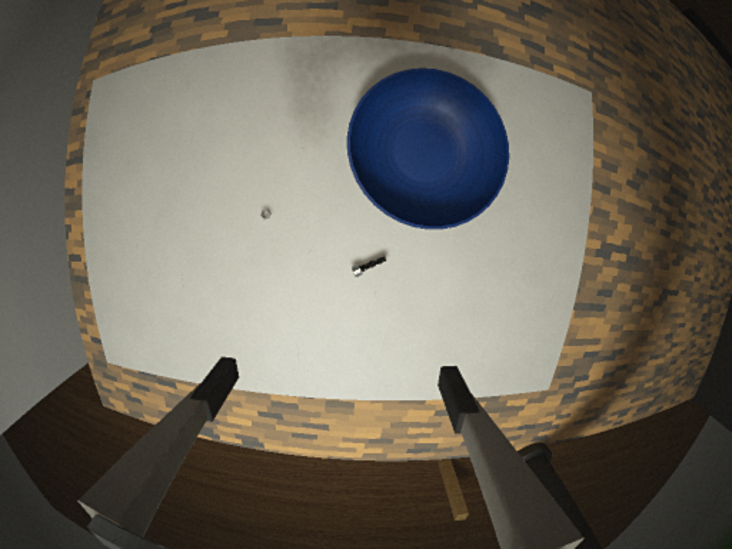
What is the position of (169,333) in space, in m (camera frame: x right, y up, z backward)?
(-0.255, -0.077, -0.332)

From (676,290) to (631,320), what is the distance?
0.498 feet

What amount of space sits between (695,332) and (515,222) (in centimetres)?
60.3

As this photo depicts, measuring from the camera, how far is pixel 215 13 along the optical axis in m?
0.235

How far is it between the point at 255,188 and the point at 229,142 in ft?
0.198

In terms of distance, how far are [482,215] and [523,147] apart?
0.096 metres

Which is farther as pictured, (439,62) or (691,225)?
(691,225)

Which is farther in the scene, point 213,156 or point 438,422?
point 438,422

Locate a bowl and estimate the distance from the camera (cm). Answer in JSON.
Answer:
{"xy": [428, 149], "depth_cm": 28.6}

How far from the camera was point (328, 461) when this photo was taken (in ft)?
4.205

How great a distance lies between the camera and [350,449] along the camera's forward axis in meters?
0.384

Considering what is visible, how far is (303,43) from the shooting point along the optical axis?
0.255m

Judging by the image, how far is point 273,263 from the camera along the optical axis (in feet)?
1.031

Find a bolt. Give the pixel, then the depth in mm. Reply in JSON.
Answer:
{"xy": [363, 268], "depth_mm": 310}

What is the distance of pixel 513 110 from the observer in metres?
0.279

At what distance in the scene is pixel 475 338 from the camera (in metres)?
0.345

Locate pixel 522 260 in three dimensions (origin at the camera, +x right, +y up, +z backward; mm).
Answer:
(183, 16, -323)

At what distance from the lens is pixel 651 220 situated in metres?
0.315
